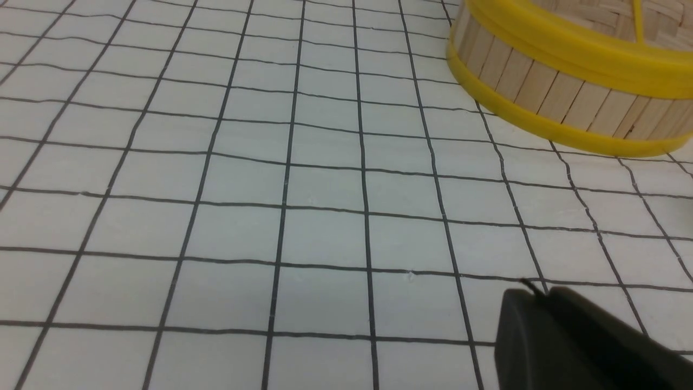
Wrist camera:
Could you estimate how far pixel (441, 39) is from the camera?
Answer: 0.458 m.
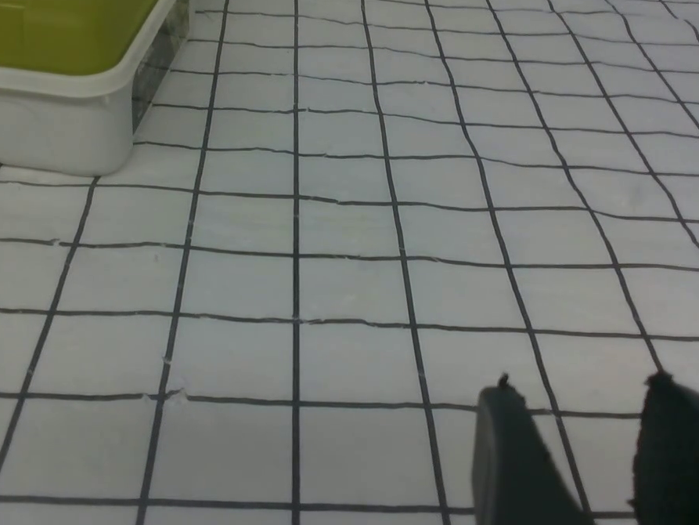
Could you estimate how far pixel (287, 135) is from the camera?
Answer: 0.455 m.
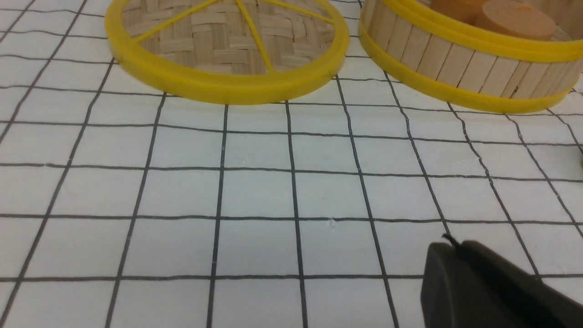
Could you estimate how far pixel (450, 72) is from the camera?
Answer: 0.352 m.
